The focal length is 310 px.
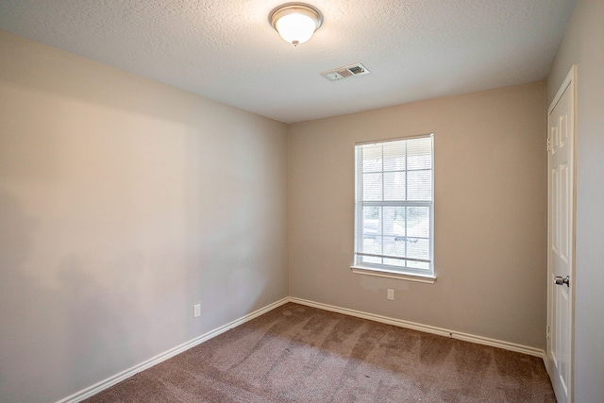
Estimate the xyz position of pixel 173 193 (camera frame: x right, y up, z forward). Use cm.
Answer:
(-116, 8, 277)

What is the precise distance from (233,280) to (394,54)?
8.72 ft

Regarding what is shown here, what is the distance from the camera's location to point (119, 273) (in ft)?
7.78

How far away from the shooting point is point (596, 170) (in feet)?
4.29

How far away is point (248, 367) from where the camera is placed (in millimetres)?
2521

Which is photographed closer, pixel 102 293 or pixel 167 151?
pixel 102 293

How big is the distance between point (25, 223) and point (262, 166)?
7.55ft

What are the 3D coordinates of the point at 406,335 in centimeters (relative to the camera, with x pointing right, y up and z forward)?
(105, -135, 309)

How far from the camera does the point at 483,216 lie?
2893 millimetres

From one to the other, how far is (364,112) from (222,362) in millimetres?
2932

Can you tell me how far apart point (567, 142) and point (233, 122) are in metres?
2.85

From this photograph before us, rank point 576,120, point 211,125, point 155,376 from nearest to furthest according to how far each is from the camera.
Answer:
point 576,120 < point 155,376 < point 211,125

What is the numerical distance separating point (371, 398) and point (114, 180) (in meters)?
2.47

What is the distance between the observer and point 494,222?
9.32 feet

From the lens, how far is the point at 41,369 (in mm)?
1972

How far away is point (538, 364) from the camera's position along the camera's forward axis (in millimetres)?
2521

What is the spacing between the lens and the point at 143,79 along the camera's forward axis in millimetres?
2553

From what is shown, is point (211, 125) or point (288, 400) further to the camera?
point (211, 125)

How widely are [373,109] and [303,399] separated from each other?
2.88 meters

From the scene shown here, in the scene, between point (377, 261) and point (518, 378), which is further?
point (377, 261)

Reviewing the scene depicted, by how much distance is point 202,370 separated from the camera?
8.14 ft

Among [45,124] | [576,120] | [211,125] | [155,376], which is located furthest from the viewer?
[211,125]

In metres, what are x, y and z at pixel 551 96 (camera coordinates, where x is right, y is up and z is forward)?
(1.91, 0.80, 2.35)
